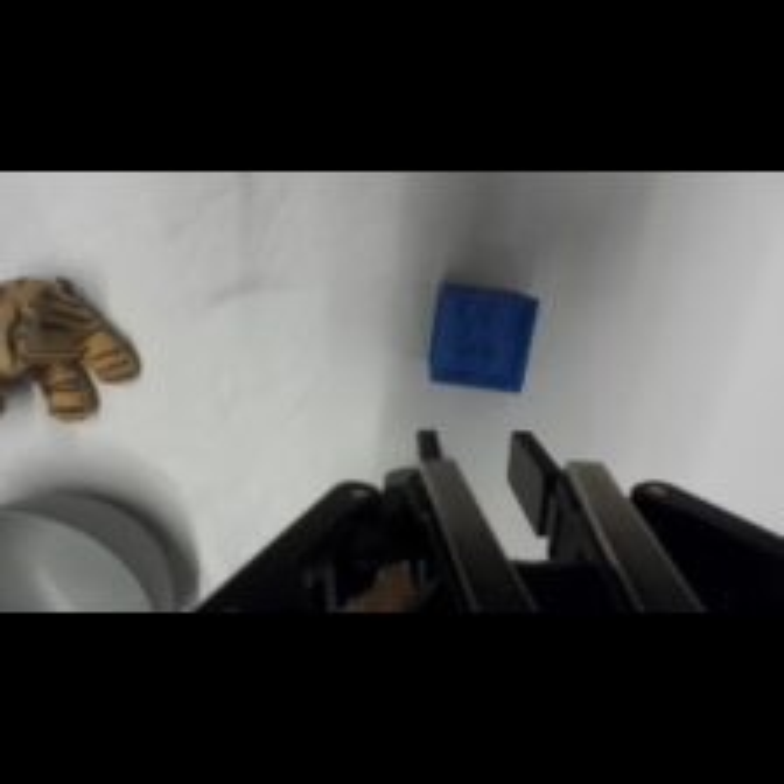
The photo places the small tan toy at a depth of 10.7 inches.
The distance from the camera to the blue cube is 9.7 inches.
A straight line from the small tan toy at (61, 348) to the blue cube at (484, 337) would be 10.5 inches long.
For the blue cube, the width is 2.2 inches.
